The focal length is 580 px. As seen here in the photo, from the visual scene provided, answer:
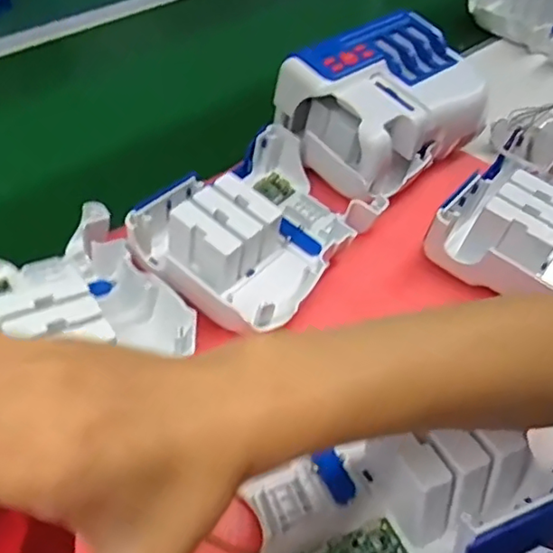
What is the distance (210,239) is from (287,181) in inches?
6.03

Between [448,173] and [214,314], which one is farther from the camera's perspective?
[448,173]

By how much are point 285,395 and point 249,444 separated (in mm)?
21

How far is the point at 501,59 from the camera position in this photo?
2.582 feet

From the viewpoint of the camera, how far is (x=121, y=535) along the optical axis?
16.2cm

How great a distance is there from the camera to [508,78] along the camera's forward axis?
77.0cm

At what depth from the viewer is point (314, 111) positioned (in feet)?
1.818

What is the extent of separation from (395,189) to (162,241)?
212mm

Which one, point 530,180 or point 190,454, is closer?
point 190,454

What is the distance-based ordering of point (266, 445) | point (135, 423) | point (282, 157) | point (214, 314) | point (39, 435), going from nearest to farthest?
point (39, 435) → point (135, 423) → point (266, 445) → point (214, 314) → point (282, 157)

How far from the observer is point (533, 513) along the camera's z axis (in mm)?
294

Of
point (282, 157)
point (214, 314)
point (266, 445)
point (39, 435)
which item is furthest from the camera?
point (282, 157)

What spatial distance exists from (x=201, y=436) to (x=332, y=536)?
19.7 cm

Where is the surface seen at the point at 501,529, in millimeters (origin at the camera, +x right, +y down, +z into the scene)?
(112, 126, 290)

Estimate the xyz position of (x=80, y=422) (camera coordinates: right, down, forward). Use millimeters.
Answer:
(-50, 38, 150)

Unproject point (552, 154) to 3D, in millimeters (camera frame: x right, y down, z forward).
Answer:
(269, -118, 569)

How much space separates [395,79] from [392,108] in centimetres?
4.3

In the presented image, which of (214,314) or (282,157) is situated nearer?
(214,314)

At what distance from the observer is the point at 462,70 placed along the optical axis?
0.569 m

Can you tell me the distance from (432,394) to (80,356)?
0.418 ft

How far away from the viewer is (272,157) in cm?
54.8

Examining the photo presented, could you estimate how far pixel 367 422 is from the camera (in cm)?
20.8

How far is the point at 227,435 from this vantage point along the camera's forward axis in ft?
0.590
